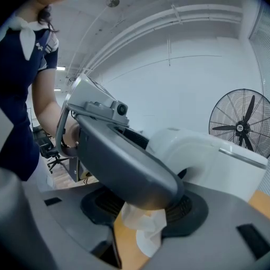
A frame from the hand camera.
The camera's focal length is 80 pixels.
Q: is the spot at (138,119) closer than 780 millimetres to the camera
A: No
Q: Now find how far the spot at (197,124) is from the spot at (203,83). I need it in mm.
A: 614
Q: Straight-line distance, the spot at (178,95) to the spot at (137,73) (mm)?
A: 1035
Q: What's the depth to the spot at (194,76) (mm)?
A: 826
Q: What's the camera depth reading for the spot at (130,97) (mm)?
A: 1705
Q: nearer the camera? the spot at (137,73) or the spot at (178,95)
A: spot at (178,95)
